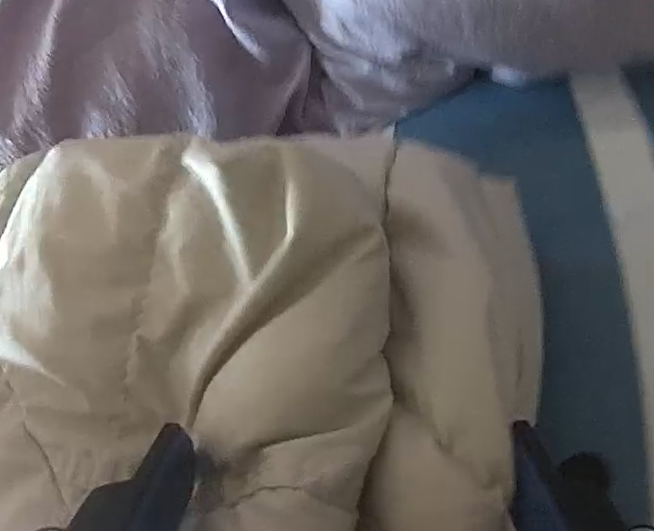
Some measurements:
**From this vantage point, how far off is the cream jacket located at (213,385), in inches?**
4.8

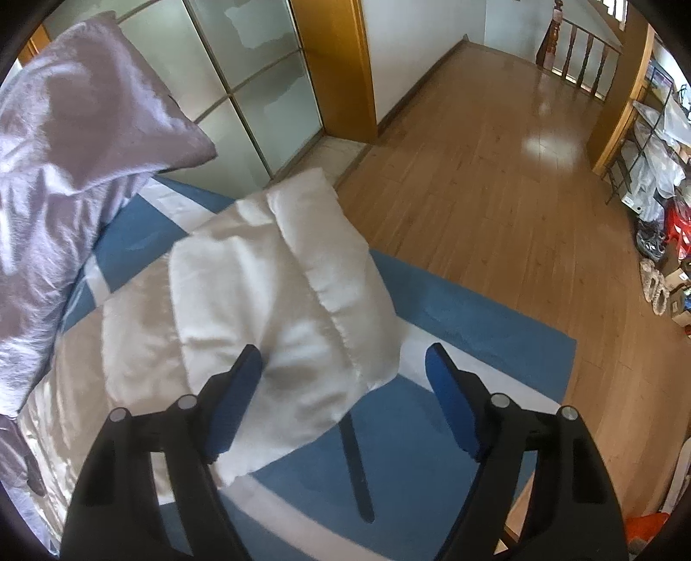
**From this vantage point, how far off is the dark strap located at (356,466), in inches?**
4.7

